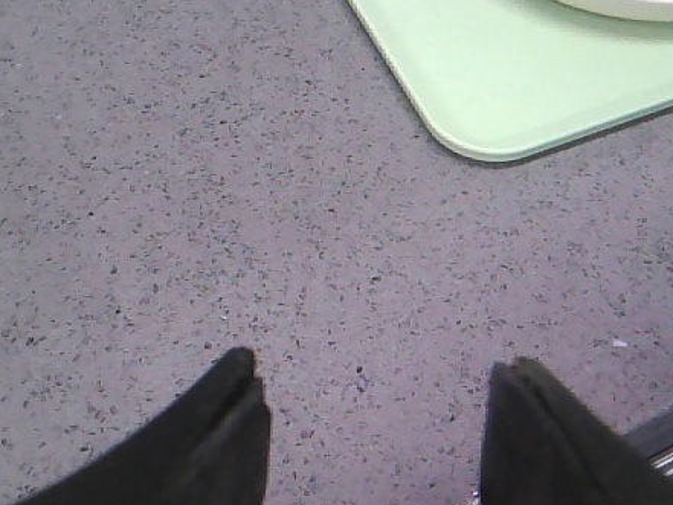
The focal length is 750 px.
> Between the spot at (215, 405) and the spot at (646, 308), what's the distance (inches)? Reply in plain English.
Around 9.7 in.
> Between the spot at (550, 504) and the spot at (5, 106), what's the distance (inches)? Reply in plain English.
Around 13.9 in.
> Between the spot at (556, 109) and the spot at (316, 160), what's the distance (inches)? Reply in plain English.
Around 4.7 in.
> Please determine whether the spot at (646, 308) is closer to the camera than the spot at (556, 109). (yes/no)
yes
> Note to self: check how much farther the spot at (5, 106) is from the camera than the spot at (550, 504). In inches, please. Reply in plain English.
The spot at (5, 106) is 11.1 in farther back.
